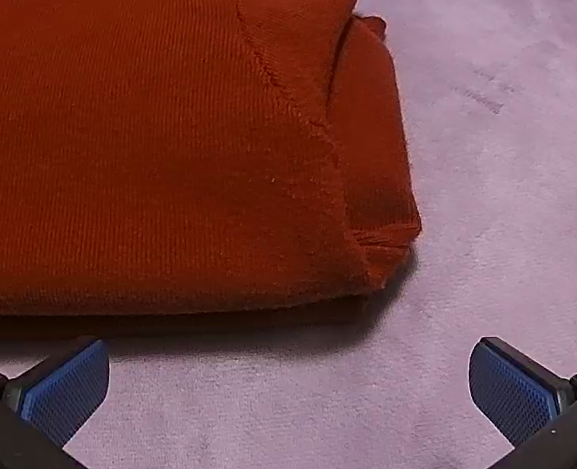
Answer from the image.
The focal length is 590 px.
extra camera distance point (333, 17) compared to point (270, 459): 4.9 cm
distance from point (356, 200) to point (270, 459): 10.3 cm
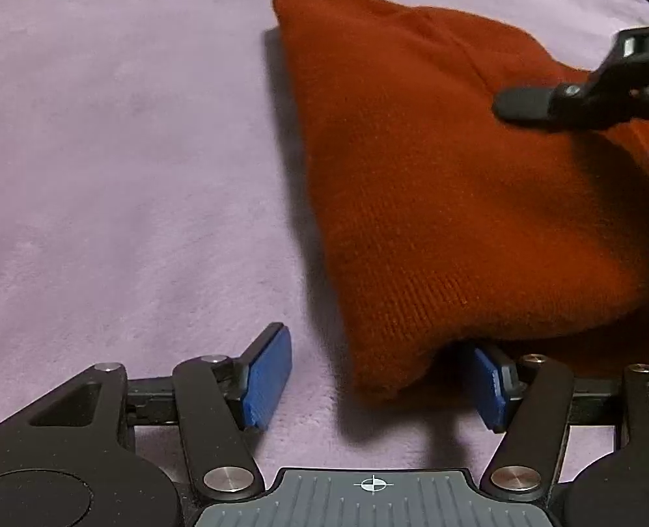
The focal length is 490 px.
extra camera distance point (403, 373) compared to point (621, 458): 6.4 cm
distance from point (168, 274) to point (576, 248): 14.0 cm
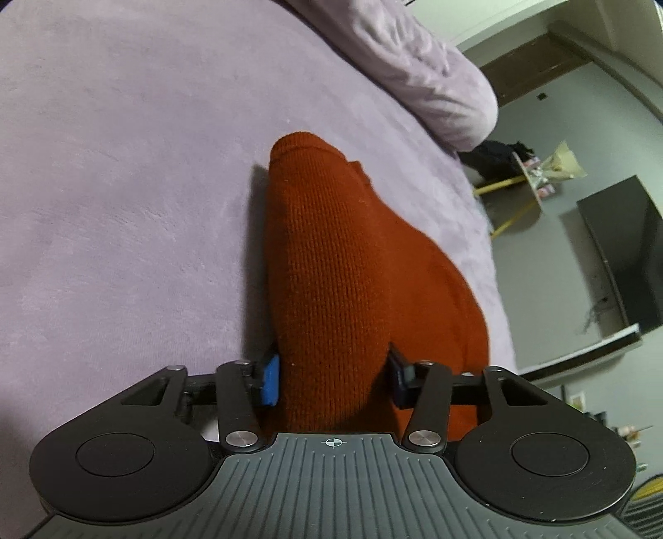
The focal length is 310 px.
extra camera distance point (137, 71) compared to point (210, 389): 6.2 cm
distance from point (386, 196) to point (528, 194): 206.2 cm
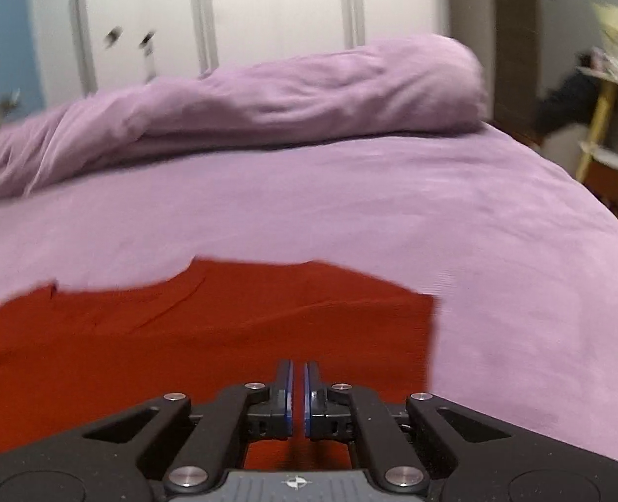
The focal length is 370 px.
extra camera distance point (399, 35) compared to point (307, 333): 146.1 cm
distance from point (250, 87) to point (412, 424): 67.9 cm
